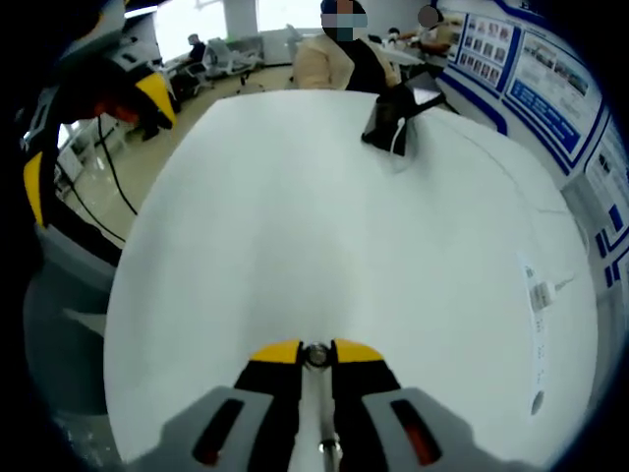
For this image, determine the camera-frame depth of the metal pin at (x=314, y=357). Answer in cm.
approximately 9.9 cm
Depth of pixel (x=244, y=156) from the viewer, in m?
approximately 0.266 m
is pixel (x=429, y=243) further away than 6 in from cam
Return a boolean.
true
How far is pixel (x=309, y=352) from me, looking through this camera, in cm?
approximately 10.2 cm
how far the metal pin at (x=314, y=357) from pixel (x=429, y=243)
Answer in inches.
approximately 6.8 in
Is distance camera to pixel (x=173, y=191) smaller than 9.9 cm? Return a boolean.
false
